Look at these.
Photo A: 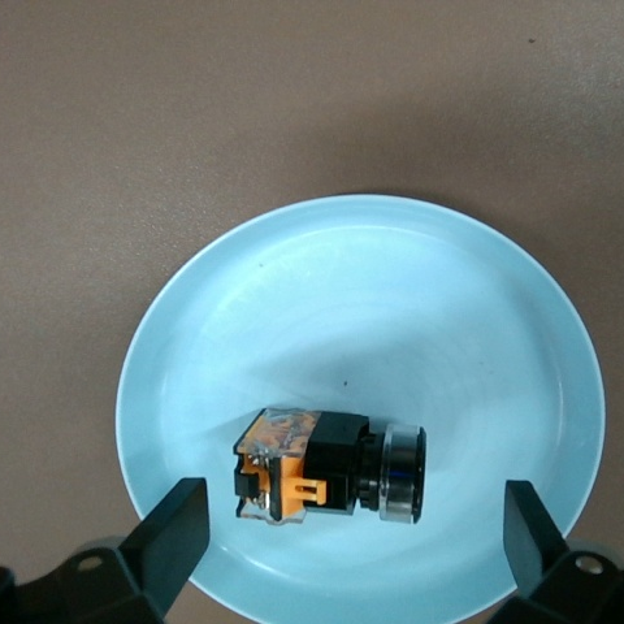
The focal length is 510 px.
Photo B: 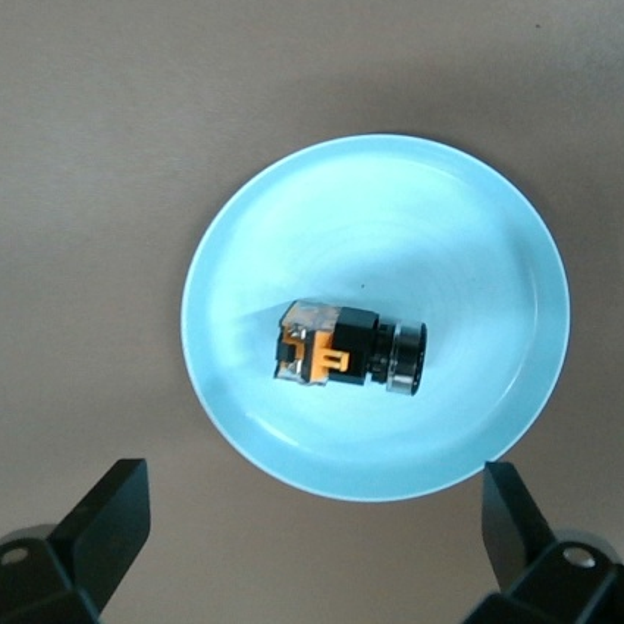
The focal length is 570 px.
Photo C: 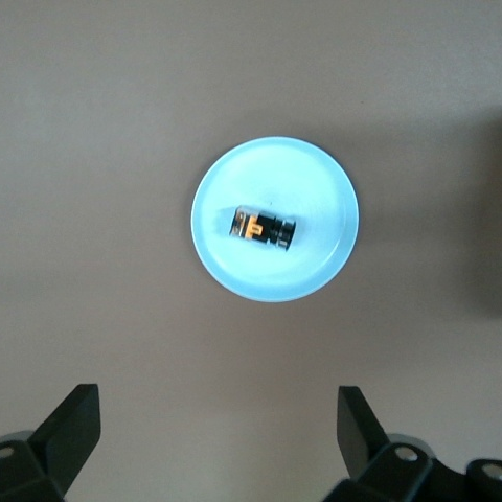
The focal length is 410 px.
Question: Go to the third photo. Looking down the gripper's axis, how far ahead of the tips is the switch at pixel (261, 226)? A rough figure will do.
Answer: Roughly 271 mm

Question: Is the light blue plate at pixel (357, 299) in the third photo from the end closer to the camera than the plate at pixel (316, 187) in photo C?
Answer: Yep

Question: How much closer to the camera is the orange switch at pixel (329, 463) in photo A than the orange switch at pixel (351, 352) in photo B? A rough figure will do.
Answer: 78 mm

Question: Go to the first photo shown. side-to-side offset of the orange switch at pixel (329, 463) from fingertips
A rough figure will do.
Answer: Left 10 mm

